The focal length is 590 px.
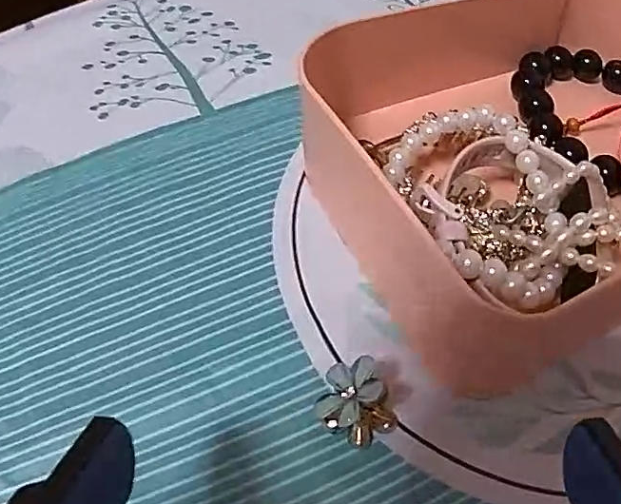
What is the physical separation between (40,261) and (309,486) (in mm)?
121

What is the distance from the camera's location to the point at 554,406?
0.157 meters

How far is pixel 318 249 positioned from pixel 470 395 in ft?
0.226

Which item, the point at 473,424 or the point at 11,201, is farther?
the point at 11,201

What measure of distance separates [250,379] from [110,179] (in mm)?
101

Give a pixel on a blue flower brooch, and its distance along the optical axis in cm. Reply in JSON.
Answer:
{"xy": [358, 400], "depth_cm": 15.4}

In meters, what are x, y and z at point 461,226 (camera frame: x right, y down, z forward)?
(0.042, -0.007, 0.161)

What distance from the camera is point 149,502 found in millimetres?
142

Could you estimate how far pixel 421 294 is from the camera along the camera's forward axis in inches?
5.98

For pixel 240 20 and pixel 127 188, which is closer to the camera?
pixel 127 188

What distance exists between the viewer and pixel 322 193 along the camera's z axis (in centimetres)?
19.7

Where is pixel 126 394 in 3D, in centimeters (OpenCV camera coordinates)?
(-5.4, 4.1, 16.2)

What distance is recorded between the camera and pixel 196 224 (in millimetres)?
201

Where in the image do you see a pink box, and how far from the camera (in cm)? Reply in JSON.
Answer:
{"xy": [498, 318], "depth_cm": 12.6}

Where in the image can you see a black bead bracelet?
(579, 67)

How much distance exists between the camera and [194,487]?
146 millimetres

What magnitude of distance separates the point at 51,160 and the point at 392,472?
0.178m

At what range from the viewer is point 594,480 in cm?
9.1

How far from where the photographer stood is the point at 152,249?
195 millimetres

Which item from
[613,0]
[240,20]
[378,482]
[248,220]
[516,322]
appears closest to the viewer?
[516,322]

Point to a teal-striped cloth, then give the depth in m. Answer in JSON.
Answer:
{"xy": [13, 289], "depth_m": 0.185}
